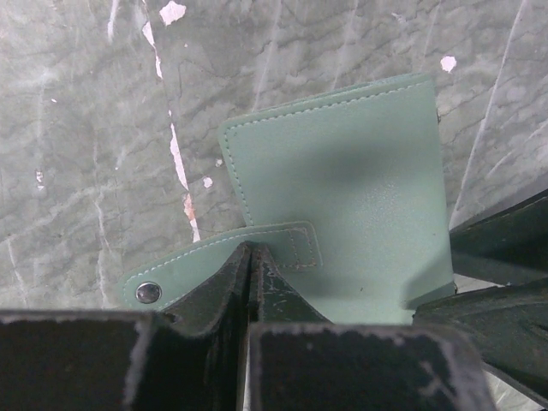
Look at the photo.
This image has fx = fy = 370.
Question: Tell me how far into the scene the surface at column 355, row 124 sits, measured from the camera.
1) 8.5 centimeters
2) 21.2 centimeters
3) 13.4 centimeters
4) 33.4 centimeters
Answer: 3

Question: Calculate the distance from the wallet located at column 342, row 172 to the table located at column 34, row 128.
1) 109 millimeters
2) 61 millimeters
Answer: 1

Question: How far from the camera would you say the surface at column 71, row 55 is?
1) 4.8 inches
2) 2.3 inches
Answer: 1

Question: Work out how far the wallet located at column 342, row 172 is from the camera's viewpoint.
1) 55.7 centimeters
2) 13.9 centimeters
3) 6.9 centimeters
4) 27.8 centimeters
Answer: 2

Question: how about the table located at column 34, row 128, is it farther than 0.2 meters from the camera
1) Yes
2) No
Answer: 2

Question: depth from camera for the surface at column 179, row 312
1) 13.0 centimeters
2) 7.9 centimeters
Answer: 2

